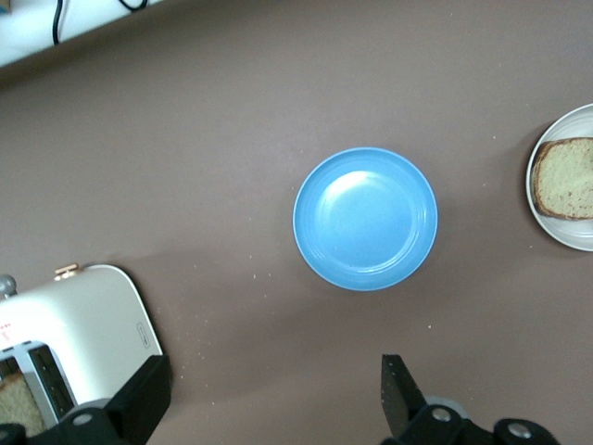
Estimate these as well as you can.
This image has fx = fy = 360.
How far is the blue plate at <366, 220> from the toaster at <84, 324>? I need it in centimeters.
Close to 38 centimetres.
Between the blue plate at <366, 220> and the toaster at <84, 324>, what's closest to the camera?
It looks like the toaster is nearer.
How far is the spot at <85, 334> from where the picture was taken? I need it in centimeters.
That's 41 centimetres.
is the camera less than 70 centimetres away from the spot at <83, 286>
yes
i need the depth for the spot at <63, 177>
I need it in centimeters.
The camera is 54 centimetres from the spot at <63, 177>.
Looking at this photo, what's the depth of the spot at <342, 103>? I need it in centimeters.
I'd say 51 centimetres.
